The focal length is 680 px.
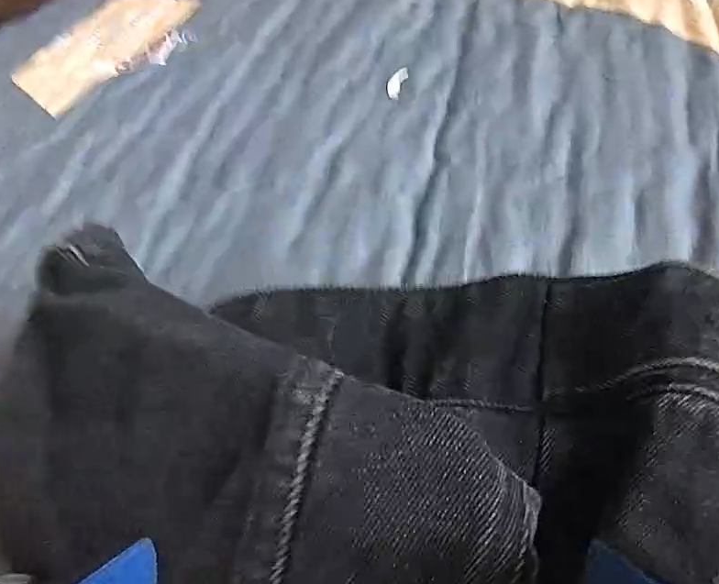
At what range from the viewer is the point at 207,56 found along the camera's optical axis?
0.534 meters

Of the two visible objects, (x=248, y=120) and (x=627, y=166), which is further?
(x=248, y=120)

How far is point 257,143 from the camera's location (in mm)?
432

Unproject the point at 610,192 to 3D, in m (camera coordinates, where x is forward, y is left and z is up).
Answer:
(0.328, -0.126, 0.053)

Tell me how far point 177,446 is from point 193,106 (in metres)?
0.385

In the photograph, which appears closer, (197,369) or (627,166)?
(197,369)

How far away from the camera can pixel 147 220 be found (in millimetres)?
415

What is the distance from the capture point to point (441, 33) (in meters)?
0.459

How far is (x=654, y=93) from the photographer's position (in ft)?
1.199

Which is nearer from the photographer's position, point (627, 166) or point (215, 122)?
point (627, 166)

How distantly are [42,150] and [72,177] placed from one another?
76mm

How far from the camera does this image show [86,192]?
1.510 feet

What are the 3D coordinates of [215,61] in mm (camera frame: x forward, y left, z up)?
(521, 114, 187)

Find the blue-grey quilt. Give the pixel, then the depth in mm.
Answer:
[471, 130], 384 mm

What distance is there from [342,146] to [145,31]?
13.17 inches

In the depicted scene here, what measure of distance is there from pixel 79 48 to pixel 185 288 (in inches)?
17.15

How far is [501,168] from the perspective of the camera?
35.9 cm

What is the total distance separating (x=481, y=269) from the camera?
319 mm

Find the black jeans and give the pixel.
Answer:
(435, 460)
